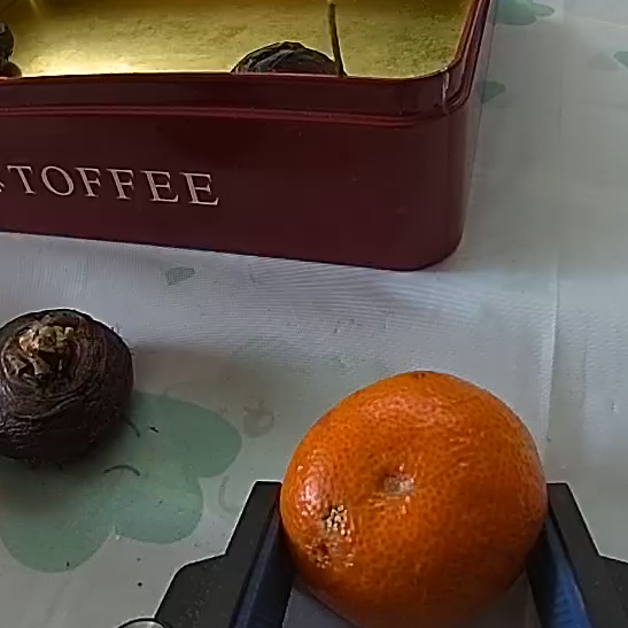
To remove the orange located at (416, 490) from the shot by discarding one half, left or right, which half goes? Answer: right
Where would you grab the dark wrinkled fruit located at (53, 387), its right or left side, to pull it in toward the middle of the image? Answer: right
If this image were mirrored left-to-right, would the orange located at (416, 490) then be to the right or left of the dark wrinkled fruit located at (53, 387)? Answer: left
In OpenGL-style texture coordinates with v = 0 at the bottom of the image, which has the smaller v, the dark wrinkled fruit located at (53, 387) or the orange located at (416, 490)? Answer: the orange
